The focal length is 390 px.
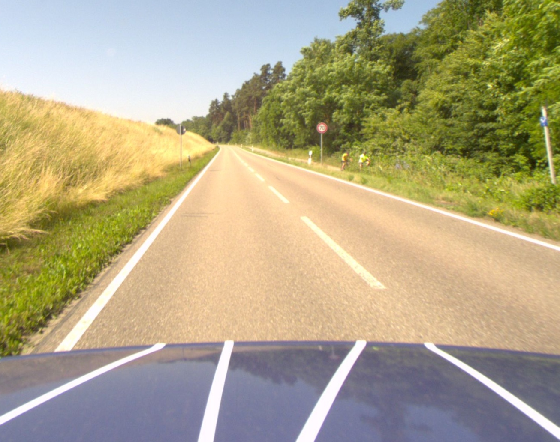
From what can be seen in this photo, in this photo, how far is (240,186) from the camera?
14781 millimetres

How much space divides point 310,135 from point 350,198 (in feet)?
126

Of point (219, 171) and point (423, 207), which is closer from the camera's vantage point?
point (423, 207)

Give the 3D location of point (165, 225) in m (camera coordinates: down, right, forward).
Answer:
(0.08, -2.47, 8.28)

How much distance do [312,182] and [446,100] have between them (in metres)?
16.2

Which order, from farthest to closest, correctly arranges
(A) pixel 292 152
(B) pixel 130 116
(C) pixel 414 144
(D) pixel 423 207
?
(A) pixel 292 152, (B) pixel 130 116, (C) pixel 414 144, (D) pixel 423 207

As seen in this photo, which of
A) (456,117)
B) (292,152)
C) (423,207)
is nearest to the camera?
(423,207)

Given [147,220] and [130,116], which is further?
[130,116]

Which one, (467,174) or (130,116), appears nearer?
(467,174)

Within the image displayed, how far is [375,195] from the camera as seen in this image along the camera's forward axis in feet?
39.4

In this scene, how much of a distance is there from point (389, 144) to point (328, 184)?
18.4 meters

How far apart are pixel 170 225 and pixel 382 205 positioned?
17.4 ft

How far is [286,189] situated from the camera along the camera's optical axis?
13615 mm

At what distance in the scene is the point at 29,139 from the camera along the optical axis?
468 inches

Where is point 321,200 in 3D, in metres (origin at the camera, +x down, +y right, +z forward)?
(-0.62, 1.10, 11.18)

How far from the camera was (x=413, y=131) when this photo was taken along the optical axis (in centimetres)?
3094

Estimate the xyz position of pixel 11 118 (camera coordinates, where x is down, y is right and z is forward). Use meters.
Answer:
(-3.42, -9.28, 12.02)

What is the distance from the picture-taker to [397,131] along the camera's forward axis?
30854 mm

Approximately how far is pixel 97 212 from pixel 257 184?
7377 mm

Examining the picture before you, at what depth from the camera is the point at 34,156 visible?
9.51m

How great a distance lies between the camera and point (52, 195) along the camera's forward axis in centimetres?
786

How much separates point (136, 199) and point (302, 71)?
32251 mm

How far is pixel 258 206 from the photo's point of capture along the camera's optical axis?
33.9 ft
